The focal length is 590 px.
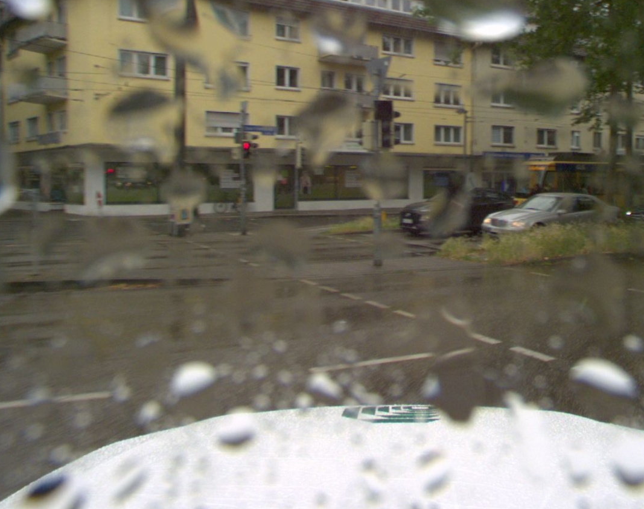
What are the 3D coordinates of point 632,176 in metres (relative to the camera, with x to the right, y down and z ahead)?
(17.34, -4.24, 30.72)

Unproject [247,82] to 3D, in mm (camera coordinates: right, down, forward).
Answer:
(-4045, -9333, 31838)

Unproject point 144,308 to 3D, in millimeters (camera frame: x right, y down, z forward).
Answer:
(-2198, 639, 7792)

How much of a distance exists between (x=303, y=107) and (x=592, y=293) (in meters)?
26.9

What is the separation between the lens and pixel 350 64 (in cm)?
3416

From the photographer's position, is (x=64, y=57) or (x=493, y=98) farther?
(x=493, y=98)

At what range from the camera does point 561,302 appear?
7782mm

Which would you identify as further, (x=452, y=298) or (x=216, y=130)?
(x=216, y=130)

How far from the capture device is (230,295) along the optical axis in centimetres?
869

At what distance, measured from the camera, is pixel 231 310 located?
7.56 m

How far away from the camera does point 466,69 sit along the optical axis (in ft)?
125

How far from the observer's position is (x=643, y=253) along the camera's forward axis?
505 inches

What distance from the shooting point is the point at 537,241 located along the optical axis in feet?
40.4

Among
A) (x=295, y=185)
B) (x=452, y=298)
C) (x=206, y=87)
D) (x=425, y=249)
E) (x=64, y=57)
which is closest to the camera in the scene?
(x=452, y=298)

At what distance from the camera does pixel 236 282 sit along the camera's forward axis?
9939 millimetres

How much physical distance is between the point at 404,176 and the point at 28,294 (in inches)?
1334

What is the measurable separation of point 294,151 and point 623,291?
26130mm

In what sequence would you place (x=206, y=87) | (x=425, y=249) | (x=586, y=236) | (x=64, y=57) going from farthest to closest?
1. (x=206, y=87)
2. (x=64, y=57)
3. (x=425, y=249)
4. (x=586, y=236)

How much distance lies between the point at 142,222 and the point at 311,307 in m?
18.9

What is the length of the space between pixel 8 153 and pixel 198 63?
15.4m

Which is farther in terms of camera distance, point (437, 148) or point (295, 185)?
point (437, 148)

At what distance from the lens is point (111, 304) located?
316 inches

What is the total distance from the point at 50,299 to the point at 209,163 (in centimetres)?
2372
